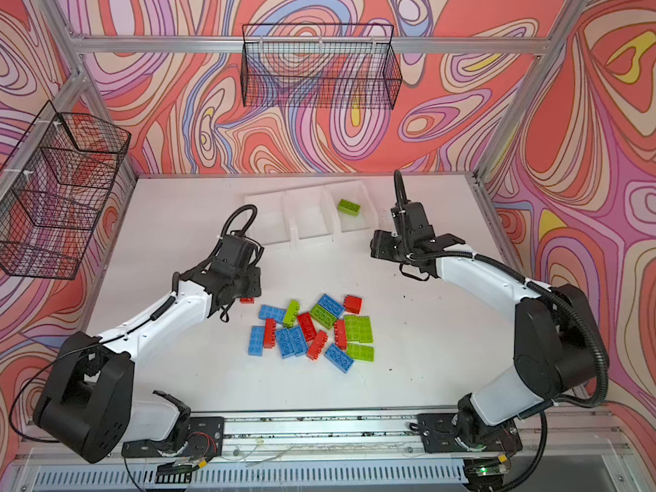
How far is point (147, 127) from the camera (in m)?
1.132
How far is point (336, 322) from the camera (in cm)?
88.9
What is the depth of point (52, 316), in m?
0.857
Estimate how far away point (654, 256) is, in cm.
67.1
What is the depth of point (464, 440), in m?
0.721
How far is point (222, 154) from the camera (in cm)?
121.7
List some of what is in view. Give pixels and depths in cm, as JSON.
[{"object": "small red lego brick", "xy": [351, 303], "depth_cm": 92.4}, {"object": "blue lego brick", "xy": [333, 307], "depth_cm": 91.9}, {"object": "blue lego brick", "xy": [277, 314], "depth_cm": 90.5}, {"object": "green lego brick narrow", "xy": [293, 305], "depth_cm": 91.3}, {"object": "red lego brick", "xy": [315, 345], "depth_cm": 84.9}, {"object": "red lego brick upright", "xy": [340, 327], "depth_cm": 87.3}]
